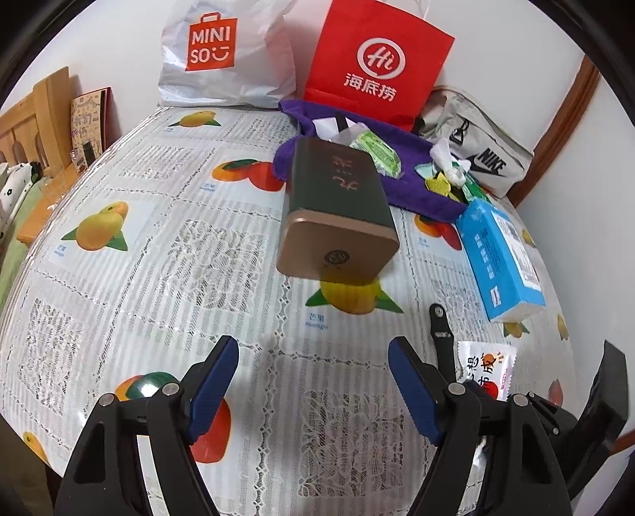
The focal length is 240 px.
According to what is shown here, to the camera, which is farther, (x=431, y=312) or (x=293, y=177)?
(x=431, y=312)

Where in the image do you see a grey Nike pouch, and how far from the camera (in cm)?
[480,155], 39.5 cm

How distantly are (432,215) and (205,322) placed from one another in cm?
29.0

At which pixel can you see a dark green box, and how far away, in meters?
(337, 206), 0.158 meters

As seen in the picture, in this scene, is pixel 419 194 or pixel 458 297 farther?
pixel 419 194

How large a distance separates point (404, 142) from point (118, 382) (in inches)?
20.83

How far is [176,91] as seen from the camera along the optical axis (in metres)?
0.286

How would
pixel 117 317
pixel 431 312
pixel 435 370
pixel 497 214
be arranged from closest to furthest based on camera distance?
pixel 435 370
pixel 117 317
pixel 431 312
pixel 497 214

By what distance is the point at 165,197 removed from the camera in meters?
0.201

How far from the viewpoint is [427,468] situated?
131 millimetres

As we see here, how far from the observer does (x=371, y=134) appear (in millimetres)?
286

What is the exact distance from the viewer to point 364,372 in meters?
0.167

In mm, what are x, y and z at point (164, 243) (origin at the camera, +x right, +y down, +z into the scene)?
(-125, -27, 176)

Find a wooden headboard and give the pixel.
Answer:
(35,118)

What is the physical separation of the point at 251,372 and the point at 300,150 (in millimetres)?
181

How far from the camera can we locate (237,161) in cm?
25.5

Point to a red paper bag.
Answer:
(377, 64)

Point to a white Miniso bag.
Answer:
[222,52]

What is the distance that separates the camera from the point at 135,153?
0.226 meters

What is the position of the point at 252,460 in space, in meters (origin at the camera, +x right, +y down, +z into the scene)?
(-0.037, 0.114, 0.115)

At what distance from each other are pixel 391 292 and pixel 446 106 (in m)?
0.444

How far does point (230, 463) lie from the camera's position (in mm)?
110
